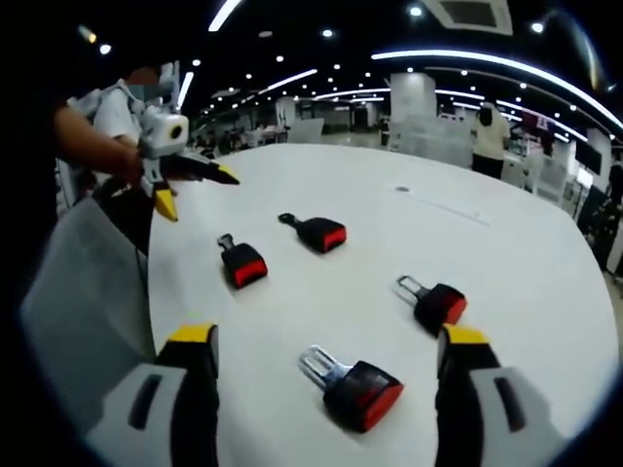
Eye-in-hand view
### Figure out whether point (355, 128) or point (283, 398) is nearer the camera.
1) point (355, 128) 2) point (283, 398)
2

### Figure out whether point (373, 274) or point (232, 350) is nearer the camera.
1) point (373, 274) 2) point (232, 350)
2

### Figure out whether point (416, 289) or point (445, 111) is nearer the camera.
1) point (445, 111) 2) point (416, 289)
2

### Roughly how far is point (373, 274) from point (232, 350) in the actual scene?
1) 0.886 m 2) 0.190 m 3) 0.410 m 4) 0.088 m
2

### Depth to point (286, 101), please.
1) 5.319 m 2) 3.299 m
1

